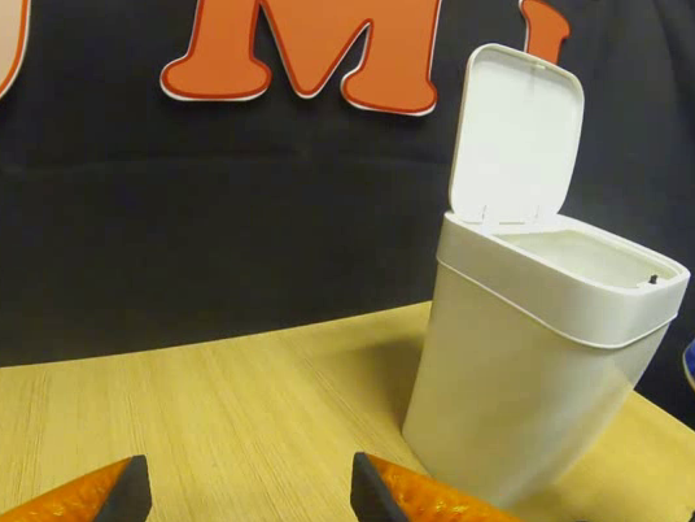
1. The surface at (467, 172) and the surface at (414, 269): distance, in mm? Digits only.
278
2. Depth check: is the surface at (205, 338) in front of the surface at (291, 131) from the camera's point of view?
No.
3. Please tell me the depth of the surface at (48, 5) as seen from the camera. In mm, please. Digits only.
237
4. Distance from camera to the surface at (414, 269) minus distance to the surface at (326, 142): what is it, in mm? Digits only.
176
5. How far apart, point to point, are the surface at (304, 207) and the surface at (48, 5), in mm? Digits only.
377
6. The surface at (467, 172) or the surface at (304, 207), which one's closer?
surface at (467, 172)
